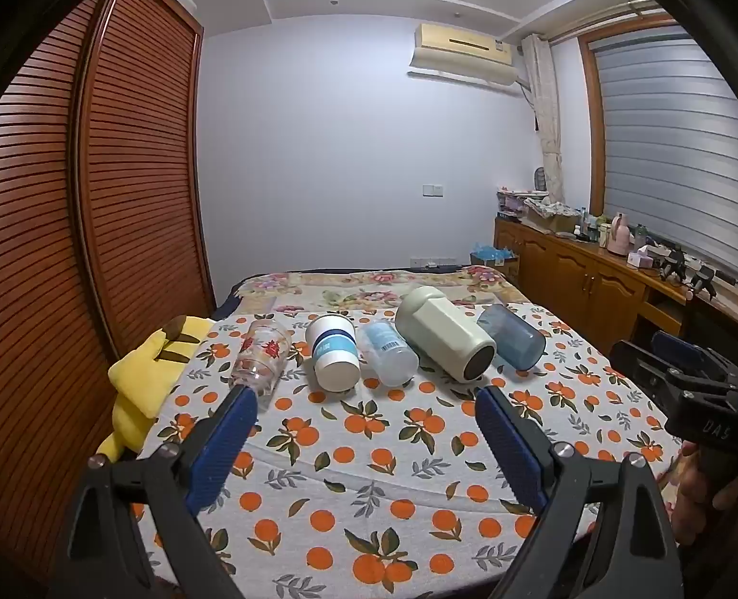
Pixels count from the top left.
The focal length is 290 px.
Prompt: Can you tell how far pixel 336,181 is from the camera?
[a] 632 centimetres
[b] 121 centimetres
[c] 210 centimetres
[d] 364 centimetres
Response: [c] 210 centimetres

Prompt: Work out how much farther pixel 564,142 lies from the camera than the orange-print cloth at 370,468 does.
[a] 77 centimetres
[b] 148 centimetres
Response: [b] 148 centimetres

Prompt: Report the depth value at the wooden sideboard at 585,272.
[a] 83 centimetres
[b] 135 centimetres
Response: [b] 135 centimetres

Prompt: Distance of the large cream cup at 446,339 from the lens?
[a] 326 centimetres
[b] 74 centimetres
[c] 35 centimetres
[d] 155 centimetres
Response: [c] 35 centimetres

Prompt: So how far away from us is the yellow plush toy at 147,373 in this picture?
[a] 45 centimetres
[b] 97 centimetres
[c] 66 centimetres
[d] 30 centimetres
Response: [a] 45 centimetres

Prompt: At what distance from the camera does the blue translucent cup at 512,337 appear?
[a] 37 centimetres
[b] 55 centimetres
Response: [a] 37 centimetres

